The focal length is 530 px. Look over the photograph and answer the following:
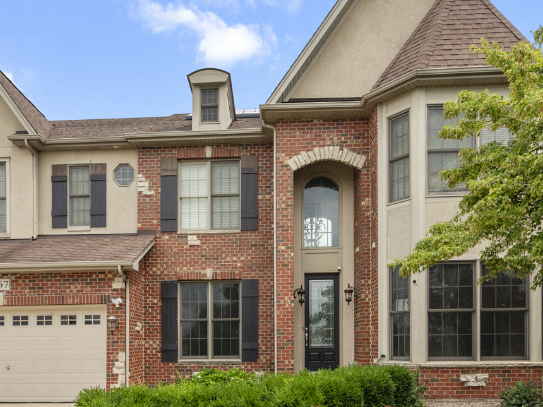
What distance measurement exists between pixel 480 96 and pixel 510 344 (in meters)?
5.37

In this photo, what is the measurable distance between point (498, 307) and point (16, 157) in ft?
37.8

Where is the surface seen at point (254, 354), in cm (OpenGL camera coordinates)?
(-40, -357, -1235)

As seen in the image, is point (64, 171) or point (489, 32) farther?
point (64, 171)

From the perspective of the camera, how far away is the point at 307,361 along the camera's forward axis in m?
12.4

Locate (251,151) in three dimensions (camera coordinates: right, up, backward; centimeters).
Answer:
(-50, 126, -1309)

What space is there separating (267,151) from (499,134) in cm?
508

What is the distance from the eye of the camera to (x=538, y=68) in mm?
7485

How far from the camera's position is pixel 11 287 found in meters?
11.5

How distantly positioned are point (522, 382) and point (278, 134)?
695cm

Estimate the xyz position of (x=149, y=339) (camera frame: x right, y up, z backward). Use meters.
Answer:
(-2.91, -3.25, -12.37)

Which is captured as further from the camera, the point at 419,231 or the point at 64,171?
the point at 64,171

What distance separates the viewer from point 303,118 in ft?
39.4

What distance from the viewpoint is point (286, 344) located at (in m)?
11.4

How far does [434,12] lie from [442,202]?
174 inches

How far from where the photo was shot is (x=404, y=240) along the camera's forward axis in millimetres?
10682

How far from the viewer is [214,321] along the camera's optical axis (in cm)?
1269

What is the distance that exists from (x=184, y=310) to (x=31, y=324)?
3488mm

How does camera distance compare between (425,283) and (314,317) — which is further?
(314,317)

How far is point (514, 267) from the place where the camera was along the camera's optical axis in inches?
368

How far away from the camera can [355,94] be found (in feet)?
40.8
